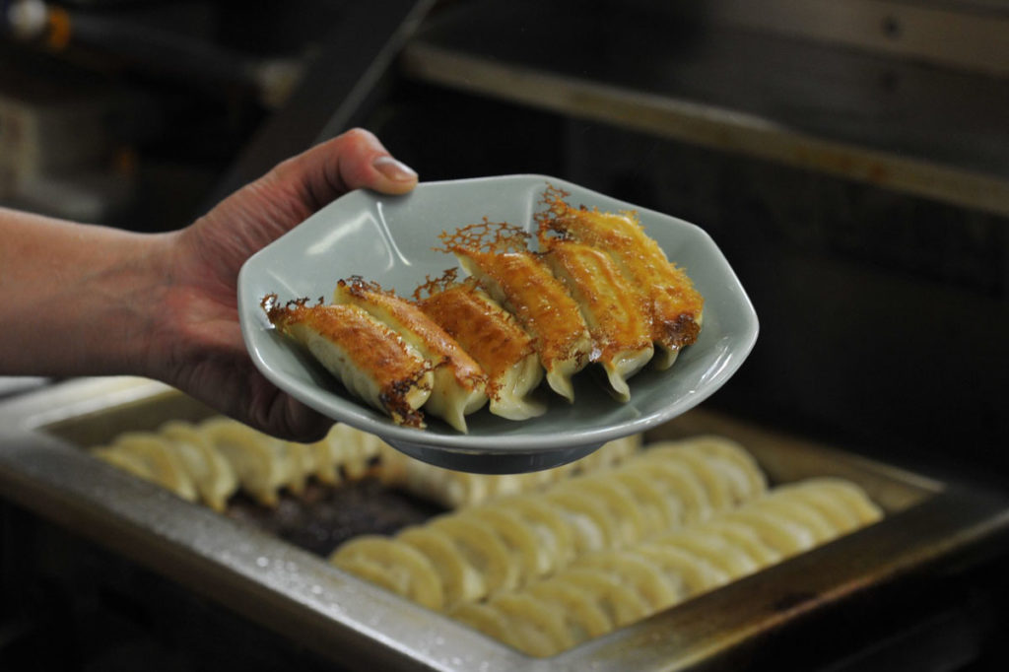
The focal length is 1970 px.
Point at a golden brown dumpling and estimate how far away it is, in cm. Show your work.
Position in the image: (360, 355)
Edges: (268, 295), (426, 400)
Size in the image = √((426 - 268)² + (400 - 295)²) = 190 px
Real size ≈ 7.5 cm
Distance from the camera = focal length · real size / size in the image = 1970 · 7.5 / 190 = 77.8 cm
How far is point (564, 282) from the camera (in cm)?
81.7
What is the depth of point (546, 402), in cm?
78.1
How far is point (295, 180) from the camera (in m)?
0.92
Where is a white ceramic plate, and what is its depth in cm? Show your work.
Position in the image: (404, 267)
Edges: (238, 280), (739, 361)
Size in the image = √((739 - 238)² + (361 - 280)²) = 508 px
Real size ≈ 20.5 cm
Distance from the camera = focal length · real size / size in the image = 1970 · 20.5 / 508 = 79.5 cm
